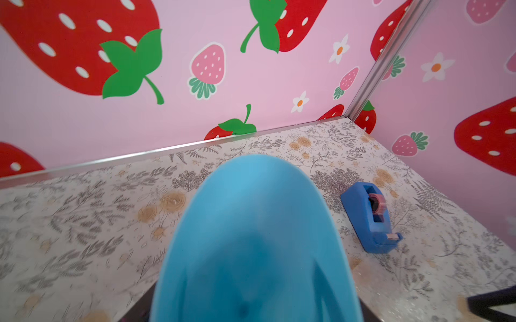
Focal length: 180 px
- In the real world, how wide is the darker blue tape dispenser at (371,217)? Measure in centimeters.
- 6.5 cm
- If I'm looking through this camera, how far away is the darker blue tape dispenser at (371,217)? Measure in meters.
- 0.306 m
